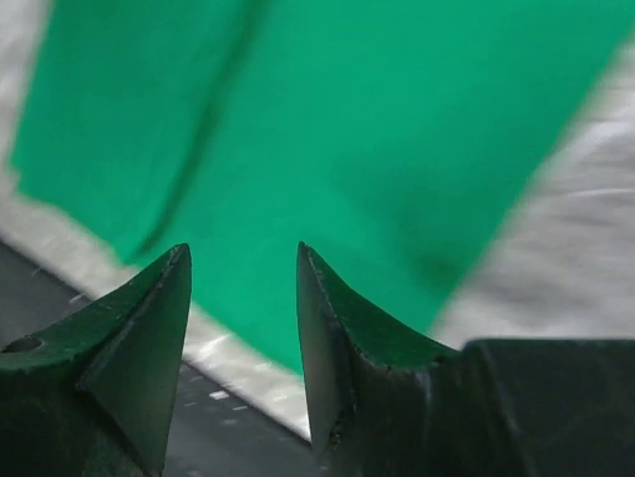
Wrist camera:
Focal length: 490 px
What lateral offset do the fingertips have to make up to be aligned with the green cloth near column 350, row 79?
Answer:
4.1 centimetres to the right
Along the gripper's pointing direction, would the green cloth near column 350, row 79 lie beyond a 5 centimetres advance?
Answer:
yep
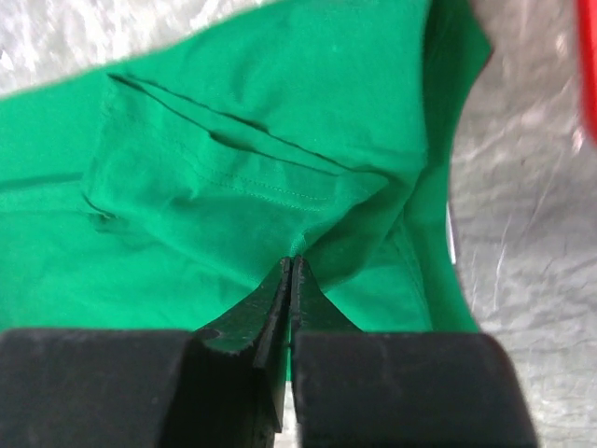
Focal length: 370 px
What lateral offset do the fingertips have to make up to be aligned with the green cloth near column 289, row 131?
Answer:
0.4 centimetres to the left
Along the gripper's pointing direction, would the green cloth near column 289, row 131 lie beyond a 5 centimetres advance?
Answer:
yep
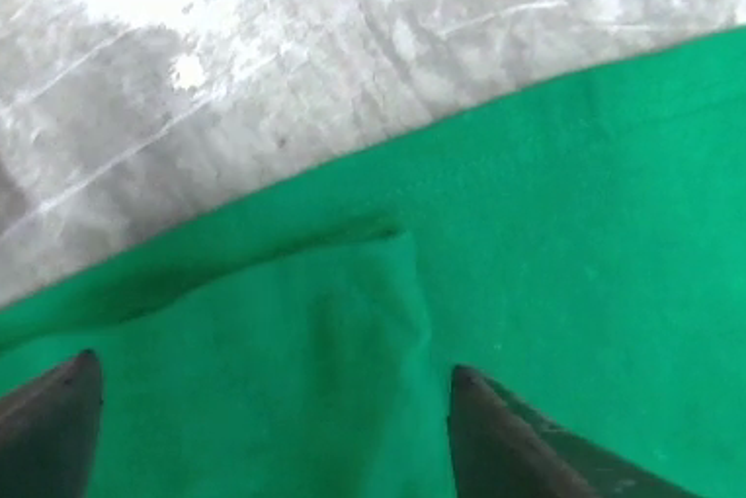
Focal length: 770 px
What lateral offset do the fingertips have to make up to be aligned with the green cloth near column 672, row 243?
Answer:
11.2 centimetres to the right
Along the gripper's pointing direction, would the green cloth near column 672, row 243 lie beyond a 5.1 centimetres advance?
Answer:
yep
